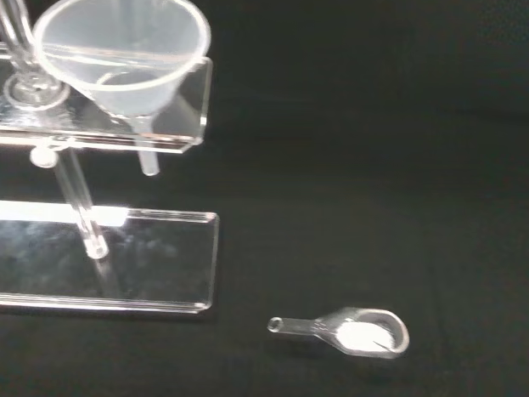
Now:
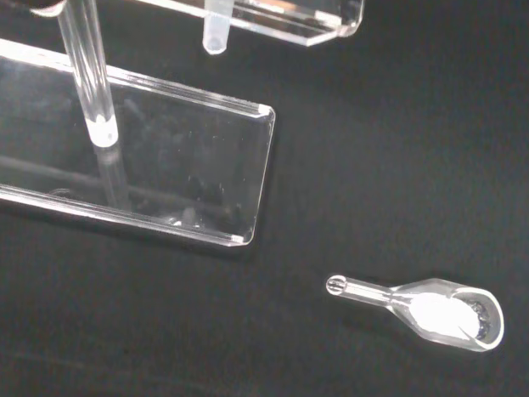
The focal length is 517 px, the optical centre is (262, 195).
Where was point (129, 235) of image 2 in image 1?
[121, 316]
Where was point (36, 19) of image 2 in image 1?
[45, 184]
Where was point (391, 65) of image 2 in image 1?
[300, 171]
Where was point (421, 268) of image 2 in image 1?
[342, 305]
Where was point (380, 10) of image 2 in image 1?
[288, 136]
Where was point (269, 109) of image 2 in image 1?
[214, 214]
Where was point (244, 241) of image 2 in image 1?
[205, 306]
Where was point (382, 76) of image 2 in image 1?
[295, 178]
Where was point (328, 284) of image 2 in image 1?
[269, 325]
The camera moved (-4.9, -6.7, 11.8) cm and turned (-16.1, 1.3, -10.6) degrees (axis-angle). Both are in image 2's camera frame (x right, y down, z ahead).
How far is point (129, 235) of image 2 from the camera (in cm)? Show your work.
Match in image 1: (121, 316)
Lens distortion: small
With the camera's turn undone = (121, 316) rotated by (16.1, -1.3, 10.6) degrees = (105, 141)
Disparity in y = 141 - 235 = -94 px
Pixels from centre = 141 - 195 = -54 px
Depth = (focal length × move down - pixels from centre × move ahead) / disparity = (517 × (-6.7) - (-54) × 11.8) / (-94) = (-3463.9 - (-637.2)) / (-94) = -2826.7 / (-94) = 30.1 cm
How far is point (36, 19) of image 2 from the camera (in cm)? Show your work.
Match in image 1: (45, 184)
Lens distortion: small
With the camera's turn undone = (45, 184) rotated by (16.1, -1.3, 10.6) degrees = (38, -11)
Disparity in y = -11 - 19 = -30 px
Pixels from centre = -11 - 195 = -206 px
Depth = (focal length × move down - pixels from centre × move ahead) / disparity = (517 × (-6.7) - (-206) × 11.8) / (-30) = (-3463.9 - (-2430.8)) / (-30) = -1033.1 / (-30) = 34.4 cm
